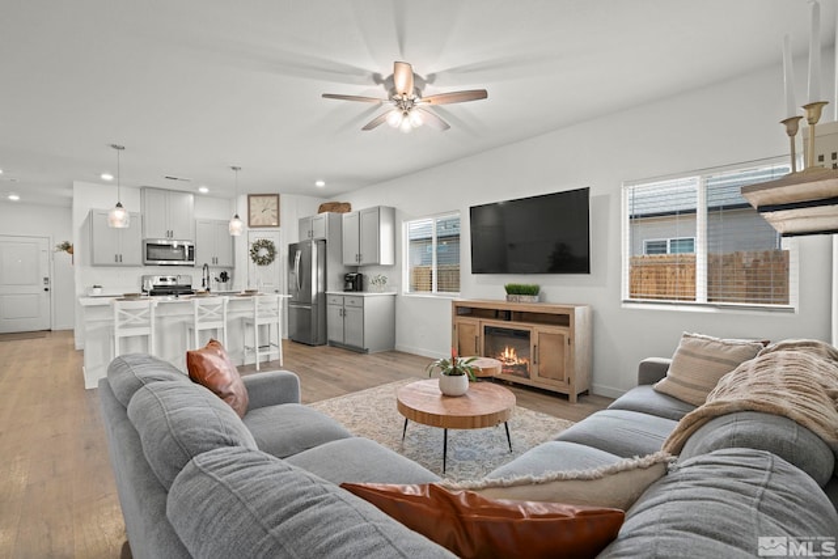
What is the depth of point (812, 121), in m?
1.006
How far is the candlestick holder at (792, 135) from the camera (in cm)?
103.6
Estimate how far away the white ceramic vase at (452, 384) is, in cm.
260.0
